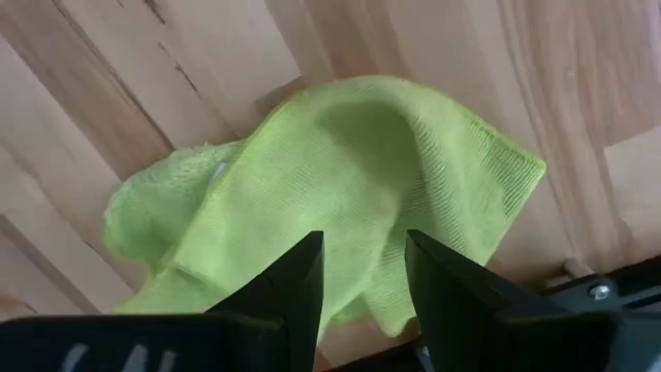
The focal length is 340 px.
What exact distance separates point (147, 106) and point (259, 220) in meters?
0.09

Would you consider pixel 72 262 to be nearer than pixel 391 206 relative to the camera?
No

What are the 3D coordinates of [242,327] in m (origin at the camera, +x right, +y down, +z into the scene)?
(-0.010, 0.016, 0.037)

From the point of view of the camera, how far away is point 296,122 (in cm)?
17.4

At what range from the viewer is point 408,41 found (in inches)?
6.61

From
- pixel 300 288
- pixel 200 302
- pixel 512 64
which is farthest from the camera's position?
pixel 200 302

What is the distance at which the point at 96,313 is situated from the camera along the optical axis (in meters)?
0.24

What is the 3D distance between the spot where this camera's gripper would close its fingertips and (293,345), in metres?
0.05

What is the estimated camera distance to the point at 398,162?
7.06 inches

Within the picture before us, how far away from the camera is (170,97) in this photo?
0.603 ft

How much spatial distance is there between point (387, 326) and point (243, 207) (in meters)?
0.12

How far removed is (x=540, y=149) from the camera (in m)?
0.18

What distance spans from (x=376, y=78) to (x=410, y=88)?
0.02m

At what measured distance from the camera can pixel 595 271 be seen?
208 mm

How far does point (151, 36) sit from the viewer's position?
6.81 inches

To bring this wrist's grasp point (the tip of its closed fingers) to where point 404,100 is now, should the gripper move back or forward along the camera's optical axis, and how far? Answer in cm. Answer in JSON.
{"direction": "forward", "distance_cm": 4.2}

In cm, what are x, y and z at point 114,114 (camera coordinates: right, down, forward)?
(-12.4, -4.2, 18.9)

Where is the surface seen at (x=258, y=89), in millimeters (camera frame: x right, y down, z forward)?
(-40, -53, 180)

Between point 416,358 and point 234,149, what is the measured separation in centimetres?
19.0

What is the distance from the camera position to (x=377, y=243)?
0.646 ft

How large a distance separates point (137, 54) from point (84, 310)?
0.628 ft

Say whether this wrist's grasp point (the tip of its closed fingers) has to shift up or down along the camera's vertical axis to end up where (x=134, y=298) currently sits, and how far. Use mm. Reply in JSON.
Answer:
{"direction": "down", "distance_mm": 54}

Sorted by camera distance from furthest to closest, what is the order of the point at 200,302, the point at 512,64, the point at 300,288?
the point at 200,302
the point at 512,64
the point at 300,288

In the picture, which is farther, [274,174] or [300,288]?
[274,174]

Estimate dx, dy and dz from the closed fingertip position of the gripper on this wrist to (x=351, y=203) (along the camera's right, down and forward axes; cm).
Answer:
(0.1, -1.0, 8.3)

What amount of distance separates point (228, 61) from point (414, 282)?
0.15 meters
